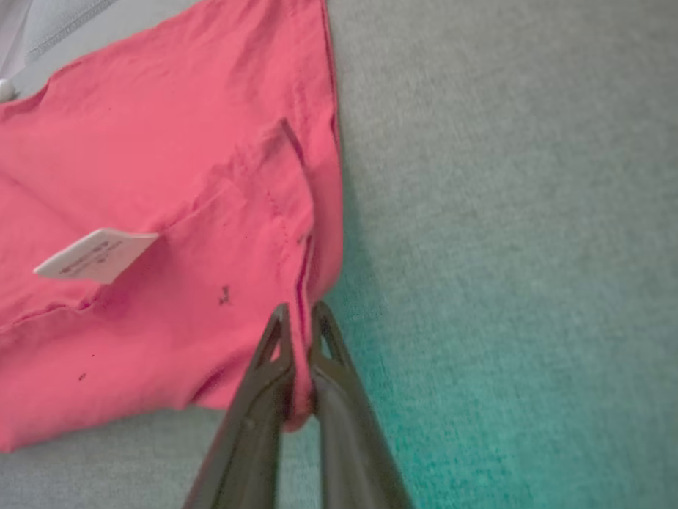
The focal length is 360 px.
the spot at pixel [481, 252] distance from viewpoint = 4.9 in
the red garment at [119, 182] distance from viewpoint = 6.8 in
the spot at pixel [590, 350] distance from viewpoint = 4.2 in
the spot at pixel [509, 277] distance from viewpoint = 4.7 in
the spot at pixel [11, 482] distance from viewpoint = 5.7 in
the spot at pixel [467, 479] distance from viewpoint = 4.1 in
